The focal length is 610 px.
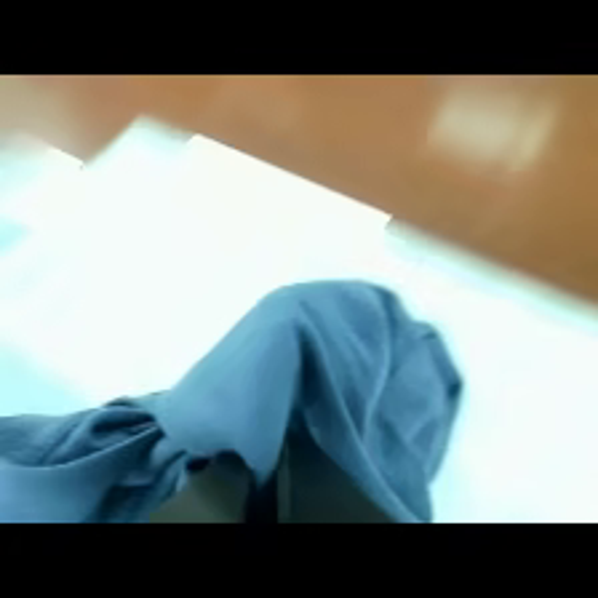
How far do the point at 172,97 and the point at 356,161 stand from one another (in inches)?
9.76

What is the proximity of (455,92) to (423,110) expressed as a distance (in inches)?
1.32

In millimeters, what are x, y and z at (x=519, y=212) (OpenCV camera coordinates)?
(250, -116, 591)

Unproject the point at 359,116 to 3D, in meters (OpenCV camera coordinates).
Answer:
(0.105, -0.228, 0.646)

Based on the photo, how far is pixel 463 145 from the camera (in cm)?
60.6

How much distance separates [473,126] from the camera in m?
0.601

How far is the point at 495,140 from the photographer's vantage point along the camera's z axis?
1.954 ft

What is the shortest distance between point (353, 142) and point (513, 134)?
157mm

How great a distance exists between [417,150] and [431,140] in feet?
0.053

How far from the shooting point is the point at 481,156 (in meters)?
0.601

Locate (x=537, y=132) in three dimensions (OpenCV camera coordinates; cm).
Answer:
(26.5, -19.1, 58.6)

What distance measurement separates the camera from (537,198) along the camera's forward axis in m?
0.590

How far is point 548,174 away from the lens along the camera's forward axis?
1.942 ft

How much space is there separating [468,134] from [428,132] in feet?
0.127

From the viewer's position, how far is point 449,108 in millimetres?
605

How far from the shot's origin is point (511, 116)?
1.946 feet

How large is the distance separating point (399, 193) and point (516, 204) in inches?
4.43

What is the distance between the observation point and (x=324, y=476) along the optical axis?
157mm
